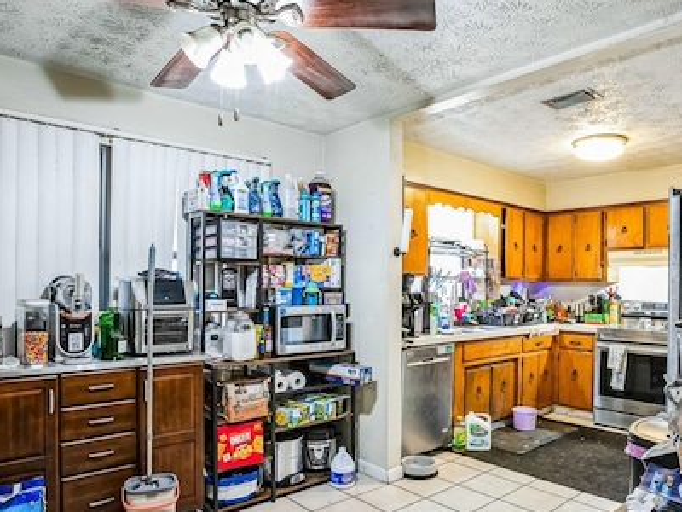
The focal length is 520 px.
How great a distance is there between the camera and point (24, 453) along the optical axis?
249 cm

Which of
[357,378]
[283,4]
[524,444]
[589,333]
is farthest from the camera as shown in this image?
[589,333]

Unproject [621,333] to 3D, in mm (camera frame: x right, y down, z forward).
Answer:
(2670, 737, 4677)

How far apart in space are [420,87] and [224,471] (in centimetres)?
262

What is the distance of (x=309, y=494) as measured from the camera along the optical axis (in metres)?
3.33

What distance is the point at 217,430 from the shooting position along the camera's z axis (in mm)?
3018

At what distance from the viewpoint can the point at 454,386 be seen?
426 centimetres

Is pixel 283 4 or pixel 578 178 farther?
pixel 578 178

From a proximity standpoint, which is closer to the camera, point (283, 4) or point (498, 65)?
point (283, 4)

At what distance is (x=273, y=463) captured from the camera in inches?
127

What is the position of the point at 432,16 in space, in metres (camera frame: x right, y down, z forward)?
(0.32, -0.82, 1.79)

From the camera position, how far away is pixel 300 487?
132 inches

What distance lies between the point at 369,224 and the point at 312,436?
1.54 meters

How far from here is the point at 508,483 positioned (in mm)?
3392

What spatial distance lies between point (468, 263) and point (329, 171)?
6.51 feet

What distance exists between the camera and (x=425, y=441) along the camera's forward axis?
3.96 m

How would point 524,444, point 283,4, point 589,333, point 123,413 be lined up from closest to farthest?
1. point 283,4
2. point 123,413
3. point 524,444
4. point 589,333

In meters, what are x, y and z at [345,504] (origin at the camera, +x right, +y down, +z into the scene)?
(0.03, 1.54, 3.14)

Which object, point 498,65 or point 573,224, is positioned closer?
point 498,65

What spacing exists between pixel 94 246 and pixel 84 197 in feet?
0.98

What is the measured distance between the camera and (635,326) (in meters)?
5.15

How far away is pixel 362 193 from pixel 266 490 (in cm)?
213

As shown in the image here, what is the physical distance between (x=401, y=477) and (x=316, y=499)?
675 mm
